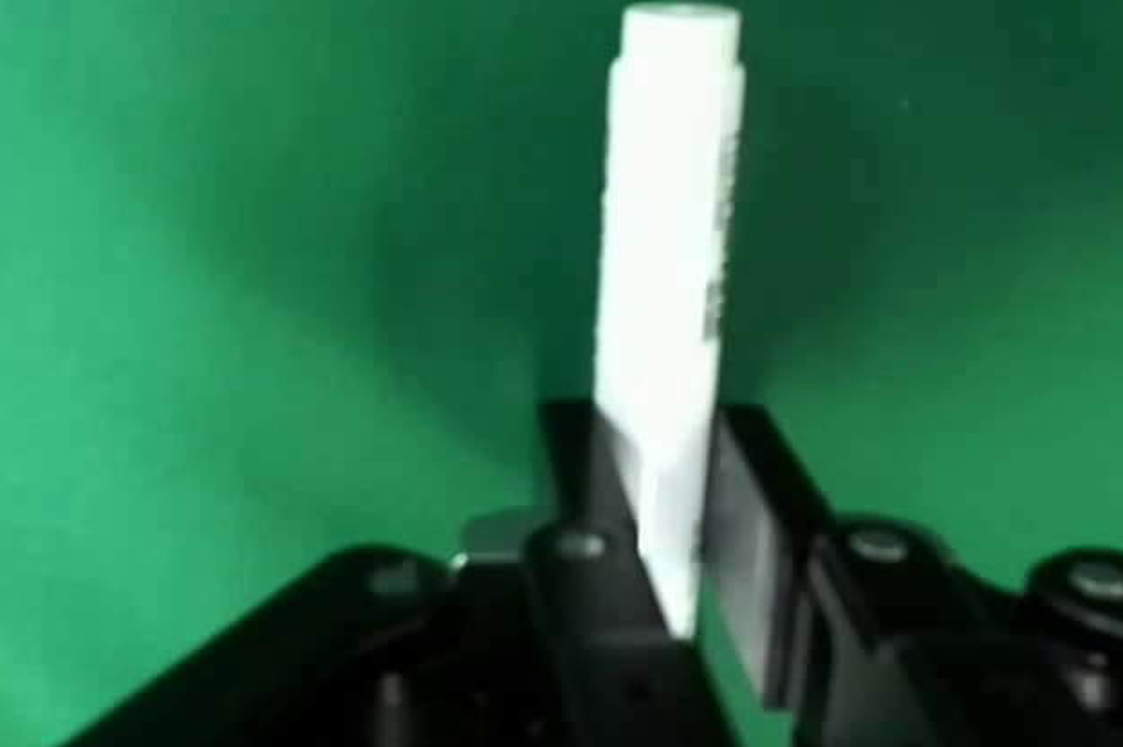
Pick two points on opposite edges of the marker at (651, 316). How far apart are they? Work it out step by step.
Actual span ≈ 1.4 cm
Edge pixels: (598, 313), (719, 322)
Span in pixels = √((719 - 598)² + (322 - 313)²) = 121 px
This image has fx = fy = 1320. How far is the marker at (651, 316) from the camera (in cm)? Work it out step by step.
Depth = focal length · actual span / span in pixels = 1320 · 1.4 / 121 = 15.3 cm
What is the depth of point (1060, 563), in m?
0.123
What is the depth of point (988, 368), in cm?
18.3
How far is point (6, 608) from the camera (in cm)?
19.0
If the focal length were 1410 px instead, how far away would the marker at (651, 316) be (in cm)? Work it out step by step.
Depth = focal length · actual span / span in pixels = 1410 · 1.4 / 121 = 16.3 cm
